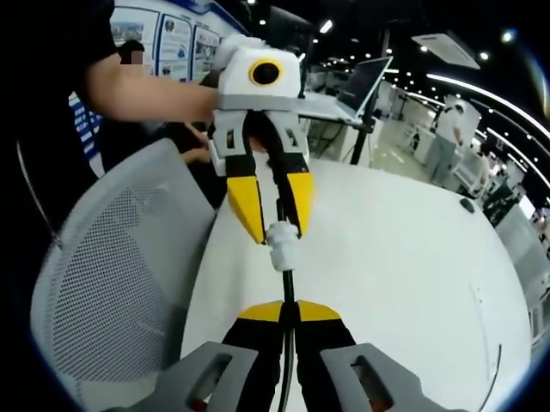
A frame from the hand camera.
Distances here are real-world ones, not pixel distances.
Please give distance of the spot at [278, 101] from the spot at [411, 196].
0.516 m
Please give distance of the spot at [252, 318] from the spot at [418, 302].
0.298 m
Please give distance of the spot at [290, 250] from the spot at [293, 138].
0.104 m
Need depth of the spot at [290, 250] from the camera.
0.110 m
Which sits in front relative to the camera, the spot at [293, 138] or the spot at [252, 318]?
the spot at [252, 318]
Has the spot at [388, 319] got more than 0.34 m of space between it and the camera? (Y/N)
N
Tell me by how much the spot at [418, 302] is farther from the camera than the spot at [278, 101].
0.060 m
